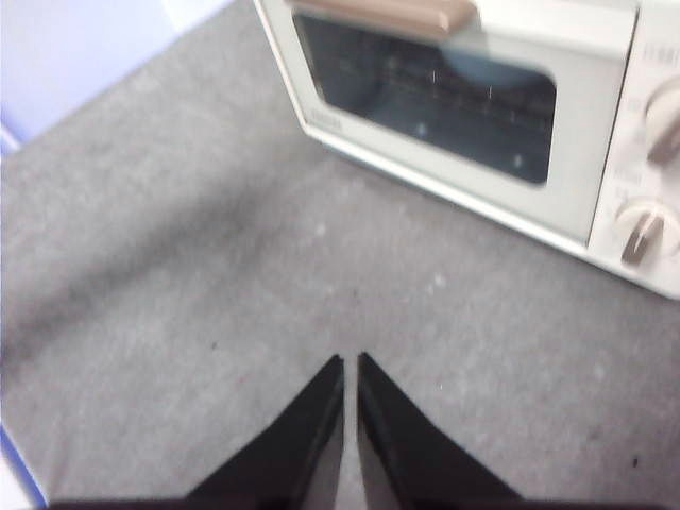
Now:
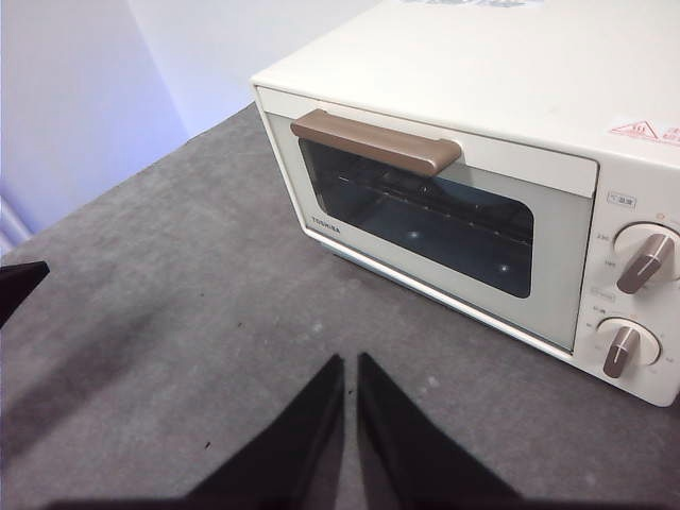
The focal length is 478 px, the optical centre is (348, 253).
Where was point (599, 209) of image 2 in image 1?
[633, 71]
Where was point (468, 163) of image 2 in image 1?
[484, 26]
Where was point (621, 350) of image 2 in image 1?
[641, 238]
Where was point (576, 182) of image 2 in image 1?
[608, 40]
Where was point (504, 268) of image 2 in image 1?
[518, 158]
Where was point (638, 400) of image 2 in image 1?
[654, 293]
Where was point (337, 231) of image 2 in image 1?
[338, 125]
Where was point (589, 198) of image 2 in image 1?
[622, 59]
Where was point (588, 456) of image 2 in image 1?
[598, 349]
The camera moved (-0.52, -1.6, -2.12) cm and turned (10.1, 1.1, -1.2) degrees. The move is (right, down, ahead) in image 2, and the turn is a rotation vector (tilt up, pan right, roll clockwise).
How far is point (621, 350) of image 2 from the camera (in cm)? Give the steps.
Match in image 1: (641, 238)
Lens distortion: small
Corrected for the turn = (641, 238) rotated by (-10.1, -1.1, 1.2) degrees = (631, 329)
Disparity in y = 329 - 350 = -21 px
Pixels from centre = 329 - 253 = 76 px
Depth = (focal length · move down - pixels from centre · move ahead) / disparity = (478 · (-1.6) - 76 · (-2.12)) / (-21) = (-764.8 - (-161.12)) / (-21) = -603.68 / (-21) = 28.7 cm
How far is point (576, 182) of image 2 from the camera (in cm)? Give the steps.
Match in image 1: (608, 40)
Lens distortion: small
Corrected for the turn = (608, 40) rotated by (-10.1, -1.1, 1.2) degrees = (585, 141)
Disparity in y = 141 - 182 = -41 px
Pixels from centre = 141 - 253 = -112 px
Depth = (focal length · move down - pixels from centre · move ahead) / disparity = (478 · (-1.6) - (-112) · (-2.12)) / (-41) = (-764.8 - 237.44) / (-41) = -1002.24 / (-41) = 24.4 cm
